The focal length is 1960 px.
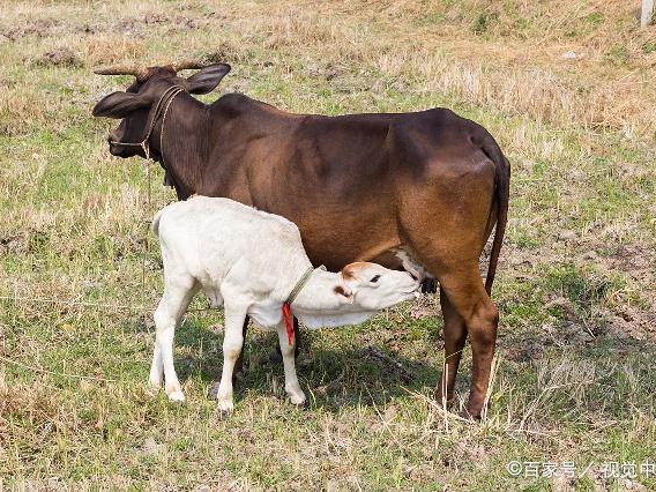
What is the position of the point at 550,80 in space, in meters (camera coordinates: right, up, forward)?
(2.94, 2.20, 25.92)

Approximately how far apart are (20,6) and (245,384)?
31.3 meters

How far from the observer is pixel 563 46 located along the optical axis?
1263 inches

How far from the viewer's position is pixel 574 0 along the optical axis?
3506 cm

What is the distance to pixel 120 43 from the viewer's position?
30216 mm

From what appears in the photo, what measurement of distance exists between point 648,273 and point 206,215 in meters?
5.20

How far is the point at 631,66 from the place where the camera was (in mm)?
28996

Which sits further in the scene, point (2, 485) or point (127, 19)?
point (127, 19)

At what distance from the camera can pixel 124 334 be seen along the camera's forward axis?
508 inches

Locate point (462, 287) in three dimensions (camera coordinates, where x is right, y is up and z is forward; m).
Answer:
(0.72, -0.22, 10.40)

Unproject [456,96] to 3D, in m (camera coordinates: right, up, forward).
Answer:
(1.64, 1.91, 24.95)

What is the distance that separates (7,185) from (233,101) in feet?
23.1

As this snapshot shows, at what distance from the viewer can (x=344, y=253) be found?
11.1 meters

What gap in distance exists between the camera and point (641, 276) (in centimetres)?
1492

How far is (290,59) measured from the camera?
93.5 feet

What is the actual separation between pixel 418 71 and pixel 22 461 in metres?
18.0

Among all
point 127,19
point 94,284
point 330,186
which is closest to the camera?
point 330,186

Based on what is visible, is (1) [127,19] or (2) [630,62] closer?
(2) [630,62]

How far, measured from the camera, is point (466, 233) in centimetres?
1032

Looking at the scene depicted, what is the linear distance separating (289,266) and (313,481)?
1.57 metres

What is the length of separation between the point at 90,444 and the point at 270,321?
55.1 inches

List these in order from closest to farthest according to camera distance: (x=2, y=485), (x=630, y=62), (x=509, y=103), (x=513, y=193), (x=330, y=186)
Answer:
(x=2, y=485) → (x=330, y=186) → (x=513, y=193) → (x=509, y=103) → (x=630, y=62)

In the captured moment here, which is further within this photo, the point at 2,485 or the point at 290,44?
the point at 290,44
